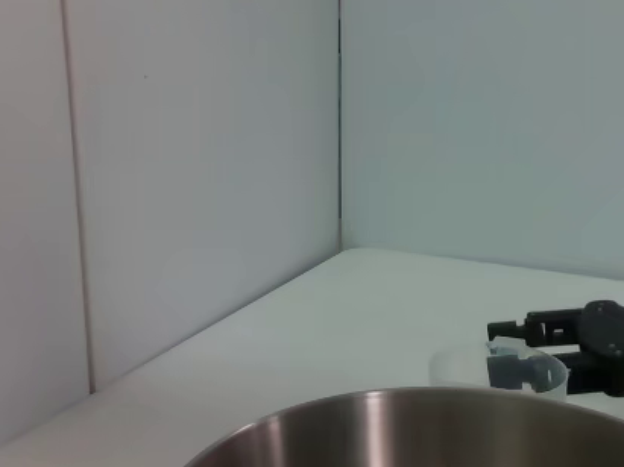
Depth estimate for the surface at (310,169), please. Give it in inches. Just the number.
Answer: 35.0
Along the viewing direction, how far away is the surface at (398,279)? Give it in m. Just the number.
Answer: 0.863
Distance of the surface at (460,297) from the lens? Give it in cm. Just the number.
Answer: 81.3
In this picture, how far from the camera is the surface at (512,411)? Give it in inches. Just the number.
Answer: 16.6
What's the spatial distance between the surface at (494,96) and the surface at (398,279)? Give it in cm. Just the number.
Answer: 19.5
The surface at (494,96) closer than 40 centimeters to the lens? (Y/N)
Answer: N
